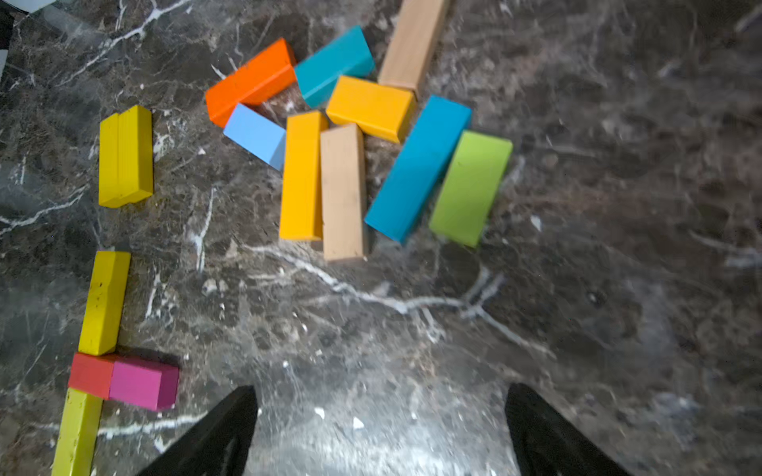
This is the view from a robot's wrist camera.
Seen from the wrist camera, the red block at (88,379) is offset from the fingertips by 0.265 m to the left.
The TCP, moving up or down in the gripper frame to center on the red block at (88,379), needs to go 0.123 m down.
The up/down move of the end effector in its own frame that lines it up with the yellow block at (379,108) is 0.084 m up.
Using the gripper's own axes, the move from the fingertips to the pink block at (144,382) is 0.194 m to the left, 0.106 m down and 0.086 m forward.
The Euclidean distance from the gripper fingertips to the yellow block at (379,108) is 0.166 m.
